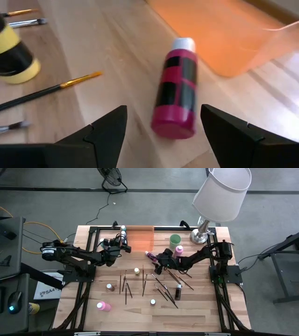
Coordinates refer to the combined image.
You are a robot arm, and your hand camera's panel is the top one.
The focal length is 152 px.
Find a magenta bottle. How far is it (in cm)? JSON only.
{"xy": [177, 94], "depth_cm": 10.9}
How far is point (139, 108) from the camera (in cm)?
14.0
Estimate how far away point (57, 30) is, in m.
0.201
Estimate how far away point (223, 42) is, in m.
0.142
